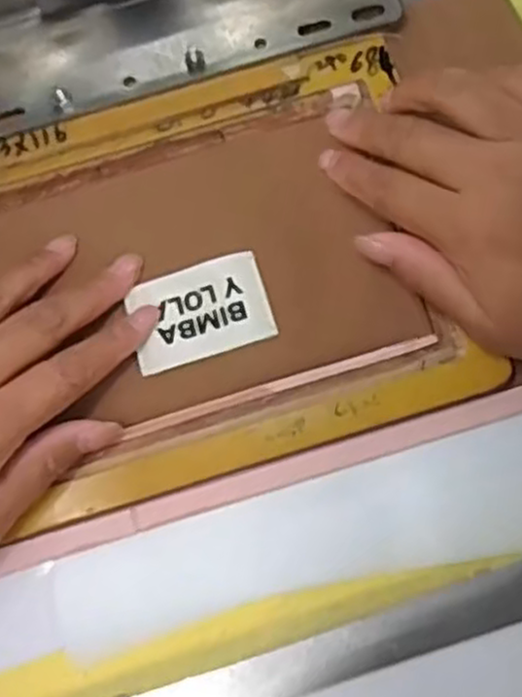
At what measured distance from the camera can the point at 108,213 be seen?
1.096 feet

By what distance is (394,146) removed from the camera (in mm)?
292

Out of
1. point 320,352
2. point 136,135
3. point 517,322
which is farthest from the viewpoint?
point 136,135

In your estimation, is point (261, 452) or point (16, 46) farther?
point (16, 46)

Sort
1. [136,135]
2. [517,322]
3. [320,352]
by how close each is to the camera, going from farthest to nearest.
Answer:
1. [136,135]
2. [320,352]
3. [517,322]

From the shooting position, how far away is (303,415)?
0.978 ft

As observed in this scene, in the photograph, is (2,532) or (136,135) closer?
(2,532)

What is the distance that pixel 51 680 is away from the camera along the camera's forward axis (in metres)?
0.288

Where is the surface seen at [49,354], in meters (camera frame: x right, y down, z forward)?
(-0.080, 0.002, 0.290)

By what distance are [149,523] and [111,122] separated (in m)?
0.175

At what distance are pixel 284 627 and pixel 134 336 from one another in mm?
127

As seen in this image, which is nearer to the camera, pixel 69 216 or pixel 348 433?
pixel 348 433

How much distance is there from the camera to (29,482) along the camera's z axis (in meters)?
0.283

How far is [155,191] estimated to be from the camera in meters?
0.335

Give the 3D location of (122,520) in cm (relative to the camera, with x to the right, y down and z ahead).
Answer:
(-5.4, 6.8, 30.0)

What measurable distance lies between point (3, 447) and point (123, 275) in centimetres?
8.7

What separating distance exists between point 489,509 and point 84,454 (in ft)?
0.528

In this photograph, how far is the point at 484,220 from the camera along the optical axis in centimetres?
26.9

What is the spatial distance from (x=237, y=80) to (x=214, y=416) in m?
0.150

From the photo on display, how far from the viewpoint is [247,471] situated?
11.75 inches

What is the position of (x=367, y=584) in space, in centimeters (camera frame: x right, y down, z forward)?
(4.1, 9.1, 28.8)

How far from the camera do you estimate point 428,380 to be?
30.0 centimetres

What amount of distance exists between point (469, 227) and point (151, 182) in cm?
14.3
